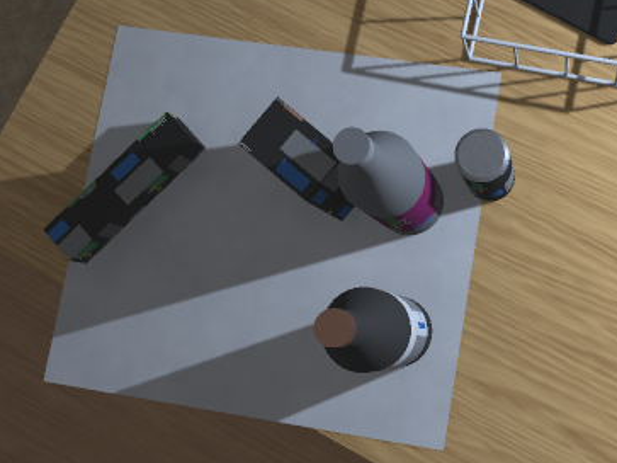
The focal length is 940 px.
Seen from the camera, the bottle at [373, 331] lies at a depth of 31.2 inches.
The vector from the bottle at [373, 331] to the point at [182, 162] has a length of 15.2 inches.
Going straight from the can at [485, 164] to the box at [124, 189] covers 16.3 inches.
